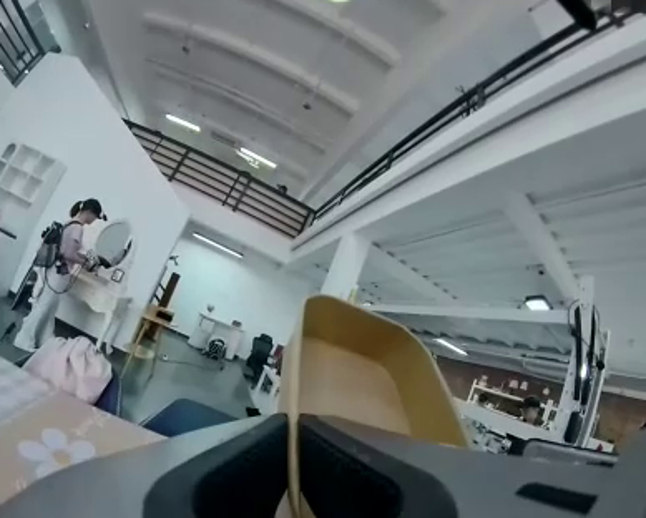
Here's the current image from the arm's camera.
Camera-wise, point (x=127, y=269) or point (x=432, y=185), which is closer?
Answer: point (x=432, y=185)
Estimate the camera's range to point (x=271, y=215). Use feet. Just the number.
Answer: 16.7
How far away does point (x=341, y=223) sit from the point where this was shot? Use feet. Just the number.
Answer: 10.3
